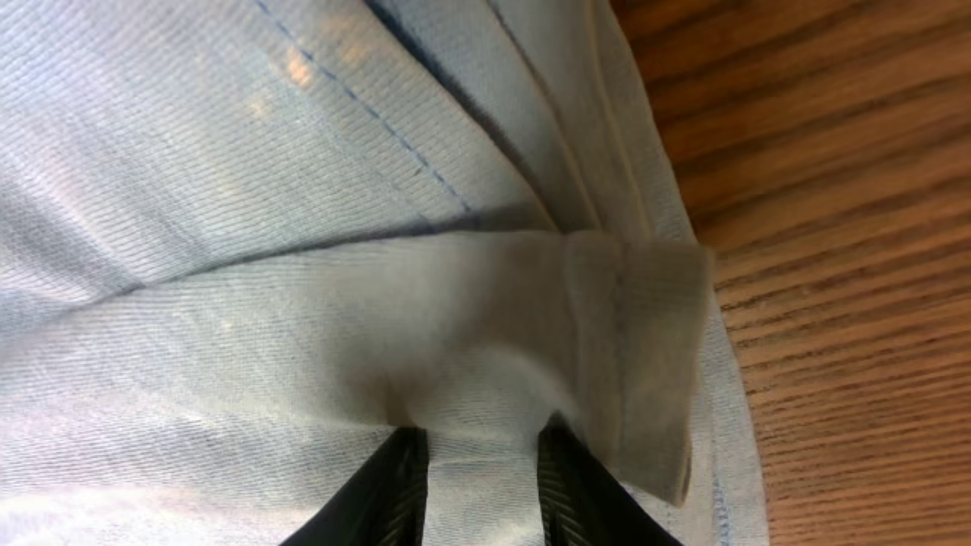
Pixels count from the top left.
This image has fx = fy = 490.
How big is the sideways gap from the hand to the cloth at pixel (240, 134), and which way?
Left 1.3in
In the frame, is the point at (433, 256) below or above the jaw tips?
Above
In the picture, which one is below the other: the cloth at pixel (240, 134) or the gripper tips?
The gripper tips
